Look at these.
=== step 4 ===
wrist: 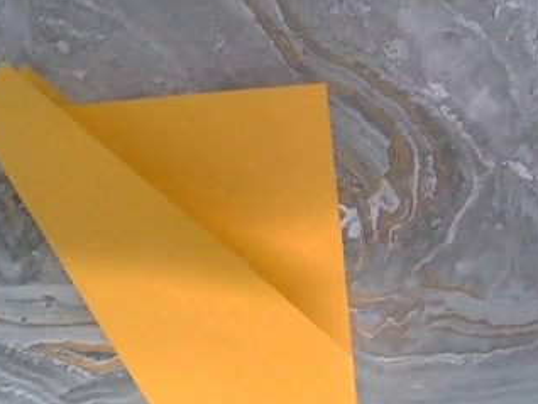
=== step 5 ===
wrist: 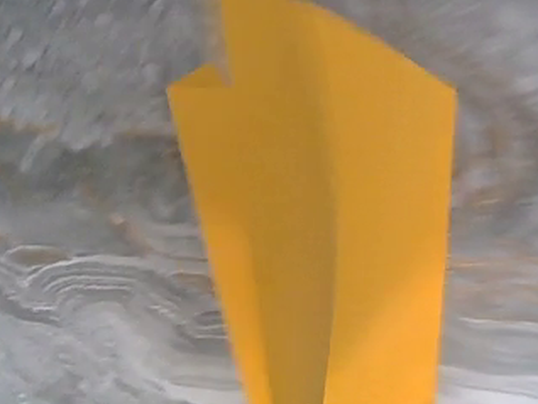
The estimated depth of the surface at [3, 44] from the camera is 19.0 centimetres.
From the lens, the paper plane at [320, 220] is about 19.2 centimetres away.
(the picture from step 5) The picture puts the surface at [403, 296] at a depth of 19.2 centimetres.
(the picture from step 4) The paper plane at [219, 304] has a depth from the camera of 15.5 centimetres.
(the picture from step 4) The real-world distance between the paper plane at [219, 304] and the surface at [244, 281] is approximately 0.8 centimetres.
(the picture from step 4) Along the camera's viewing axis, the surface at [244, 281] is 15.5 centimetres out.
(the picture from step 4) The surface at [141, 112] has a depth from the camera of 15.5 centimetres.
